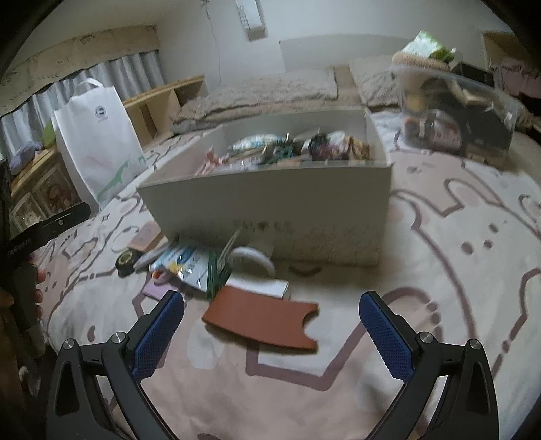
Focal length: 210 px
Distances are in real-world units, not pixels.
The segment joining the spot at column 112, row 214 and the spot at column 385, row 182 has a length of 62.7 cm.
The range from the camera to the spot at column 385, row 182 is 14.0 cm.
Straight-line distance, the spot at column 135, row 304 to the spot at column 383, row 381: 29.8 cm.
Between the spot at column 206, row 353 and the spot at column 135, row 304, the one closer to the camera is the spot at column 206, row 353.
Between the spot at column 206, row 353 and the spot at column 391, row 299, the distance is 18.3 cm.
